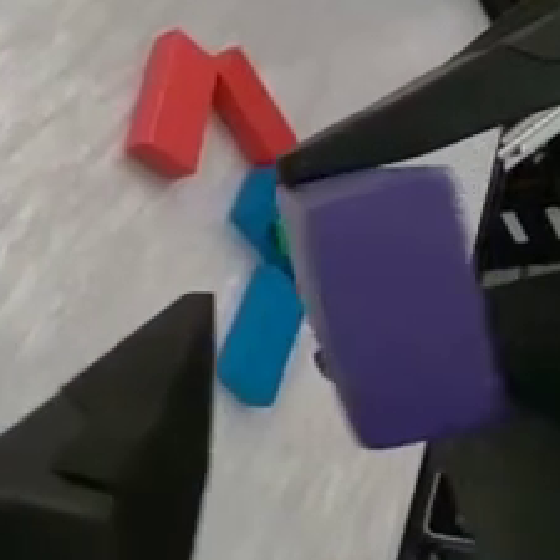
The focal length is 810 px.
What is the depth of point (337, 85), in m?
0.491
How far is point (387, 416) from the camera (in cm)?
7.9
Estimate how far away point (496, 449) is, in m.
0.080
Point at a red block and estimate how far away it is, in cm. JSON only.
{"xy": [180, 70], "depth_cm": 35.7}
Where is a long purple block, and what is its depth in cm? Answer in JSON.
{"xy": [392, 292], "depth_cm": 7.9}
